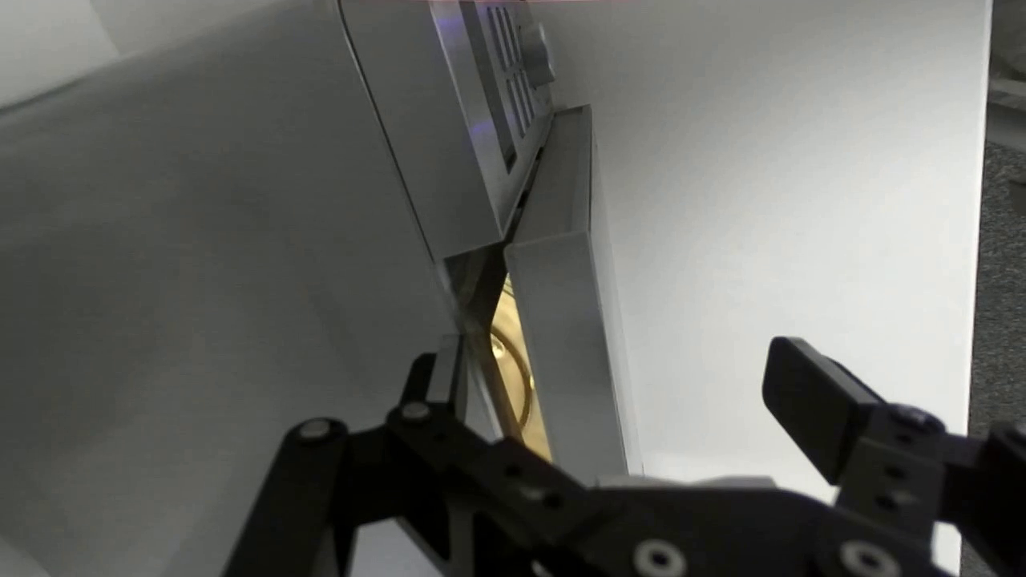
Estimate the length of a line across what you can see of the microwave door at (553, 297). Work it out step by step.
Actual size ≈ 2.6 cm
Edges: (516, 302), (599, 293)
Apparent size = √((599 - 516)² + (302 - 293)²) = 83 px
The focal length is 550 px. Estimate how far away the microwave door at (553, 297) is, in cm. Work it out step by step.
Depth = focal length · actual size / apparent size = 550 · 2.6 / 83 = 17.2 cm
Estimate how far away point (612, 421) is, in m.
0.193
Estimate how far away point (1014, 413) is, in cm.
148.8
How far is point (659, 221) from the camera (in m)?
0.415
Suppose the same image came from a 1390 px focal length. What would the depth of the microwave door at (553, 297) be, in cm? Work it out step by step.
Depth = focal length · actual size / apparent size = 1390 · 2.6 / 83 = 43.5 cm
